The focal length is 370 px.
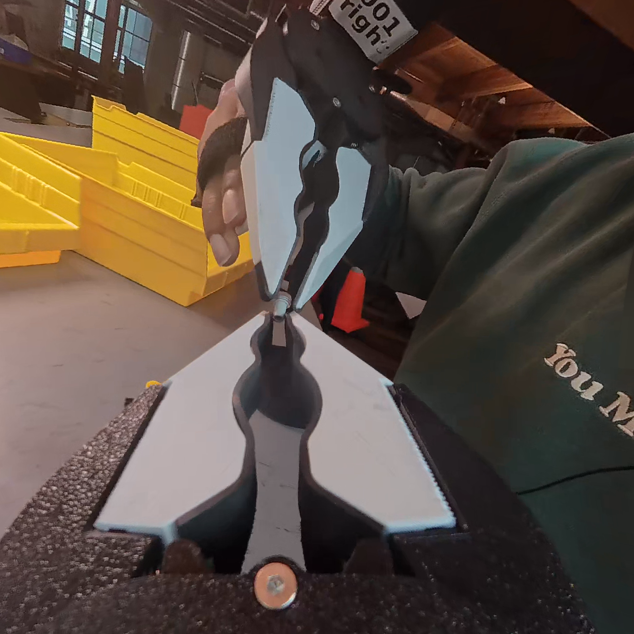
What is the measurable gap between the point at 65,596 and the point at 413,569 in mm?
53

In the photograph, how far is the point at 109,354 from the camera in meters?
0.31

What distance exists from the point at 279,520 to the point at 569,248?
287mm

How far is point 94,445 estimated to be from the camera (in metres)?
0.07

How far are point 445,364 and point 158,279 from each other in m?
0.35

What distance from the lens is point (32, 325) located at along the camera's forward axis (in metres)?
0.30

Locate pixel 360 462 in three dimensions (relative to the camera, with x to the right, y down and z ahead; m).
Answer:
(0.009, 0.030, 0.074)

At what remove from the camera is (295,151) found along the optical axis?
0.559 ft

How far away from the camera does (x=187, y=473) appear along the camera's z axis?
2.68 inches

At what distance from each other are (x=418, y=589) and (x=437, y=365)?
28.7 centimetres

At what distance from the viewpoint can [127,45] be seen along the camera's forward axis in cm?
439.8

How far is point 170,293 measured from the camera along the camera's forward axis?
45.6cm

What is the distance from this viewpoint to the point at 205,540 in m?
0.06

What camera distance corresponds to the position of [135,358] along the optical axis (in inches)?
12.80

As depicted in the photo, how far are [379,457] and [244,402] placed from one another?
3.6 cm

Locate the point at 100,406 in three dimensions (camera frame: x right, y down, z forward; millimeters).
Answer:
(-164, 69, 258)

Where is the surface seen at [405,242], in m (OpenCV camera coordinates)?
(0.097, -0.080, 0.433)
